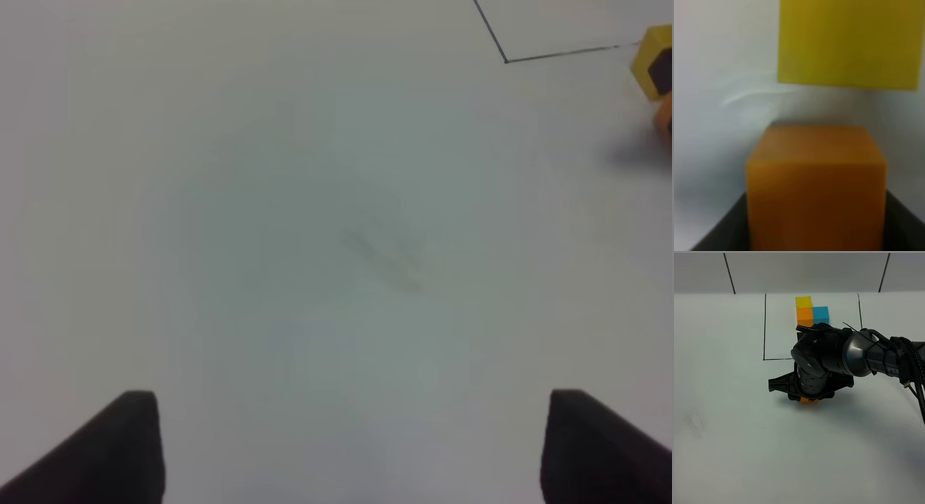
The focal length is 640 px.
What's the additional depth of the yellow block at (653, 66) compared with the spot at pixel (646, 245)? Report lengths in centimeters.
Answer: 6.0 cm
Which is at a greater distance from the camera, the spot at pixel (351, 157) or the spot at pixel (480, 443)?
Answer: the spot at pixel (351, 157)
Tell me if the spot at pixel (585, 203) is nearer to the camera than 80 cm.
Answer: yes
The spot at pixel (664, 374) is how far from the camera? Report lengths in centimeters.
Answer: 34.8 cm
Tell me how far into the scene the spot at pixel (227, 308) sits, measured from the camera. Report lengths in centimeters.
Answer: 38.4 cm
I'd like the distance from the camera to the spot at pixel (224, 268). Report lengths in centimeters.
Answer: 40.0 cm
Now find how far the spot at pixel (646, 245) is from the yellow block at (653, 66). Report lengths in centimeters.
Answer: 14.5 cm
